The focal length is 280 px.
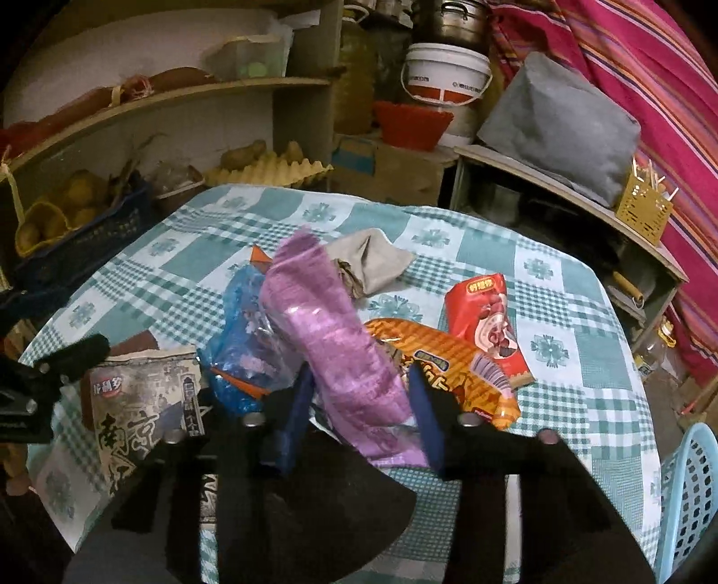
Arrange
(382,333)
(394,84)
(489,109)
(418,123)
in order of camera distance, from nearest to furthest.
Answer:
(382,333)
(418,123)
(489,109)
(394,84)

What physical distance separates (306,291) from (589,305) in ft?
1.174

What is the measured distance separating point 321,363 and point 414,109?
71.9cm

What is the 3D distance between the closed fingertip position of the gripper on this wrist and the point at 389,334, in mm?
83

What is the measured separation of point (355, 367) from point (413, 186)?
61.9 centimetres

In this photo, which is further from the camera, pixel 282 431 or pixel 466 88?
pixel 466 88

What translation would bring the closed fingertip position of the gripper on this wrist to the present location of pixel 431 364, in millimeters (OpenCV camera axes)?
(50, 13, 59)

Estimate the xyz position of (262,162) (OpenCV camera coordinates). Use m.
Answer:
(-0.296, -0.401, 0.732)

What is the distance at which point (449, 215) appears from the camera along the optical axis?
1.191 ft

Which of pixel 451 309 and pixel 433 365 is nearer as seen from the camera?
pixel 433 365

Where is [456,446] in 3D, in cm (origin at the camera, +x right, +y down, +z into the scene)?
(2.7, 4.2, 6.5)

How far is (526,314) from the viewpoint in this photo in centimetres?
25.3

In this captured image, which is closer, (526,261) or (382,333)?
(382,333)

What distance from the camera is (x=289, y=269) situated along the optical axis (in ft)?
0.354

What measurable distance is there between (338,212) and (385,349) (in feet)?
0.800

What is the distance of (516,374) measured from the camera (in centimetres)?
18.9

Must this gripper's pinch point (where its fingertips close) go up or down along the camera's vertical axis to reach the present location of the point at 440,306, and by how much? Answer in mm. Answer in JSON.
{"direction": "up", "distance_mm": 25}

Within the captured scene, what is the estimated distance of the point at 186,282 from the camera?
0.255 m

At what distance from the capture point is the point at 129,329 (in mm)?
197

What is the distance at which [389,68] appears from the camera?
0.764 m

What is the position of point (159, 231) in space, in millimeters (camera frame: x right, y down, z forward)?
(-309, -97, 335)

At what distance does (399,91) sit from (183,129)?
0.713 metres

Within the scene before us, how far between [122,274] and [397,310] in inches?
13.33

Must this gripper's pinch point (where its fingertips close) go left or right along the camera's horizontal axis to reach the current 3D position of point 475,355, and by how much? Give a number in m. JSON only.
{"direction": "right", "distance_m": 0.072}

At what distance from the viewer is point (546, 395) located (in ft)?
0.591

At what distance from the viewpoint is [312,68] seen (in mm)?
568

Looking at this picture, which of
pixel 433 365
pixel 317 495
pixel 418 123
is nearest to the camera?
pixel 317 495
